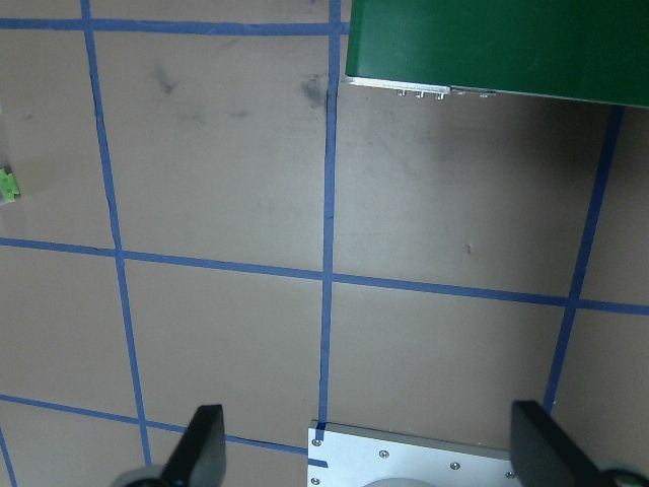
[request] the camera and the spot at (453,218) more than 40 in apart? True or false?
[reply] false
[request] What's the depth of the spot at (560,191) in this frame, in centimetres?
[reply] 41.9 cm
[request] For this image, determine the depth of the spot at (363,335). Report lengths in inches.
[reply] 20.0 in
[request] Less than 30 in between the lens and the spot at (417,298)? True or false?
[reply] true
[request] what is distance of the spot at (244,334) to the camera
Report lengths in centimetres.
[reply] 53.7 cm
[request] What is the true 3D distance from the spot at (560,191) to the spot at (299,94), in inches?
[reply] 9.9 in
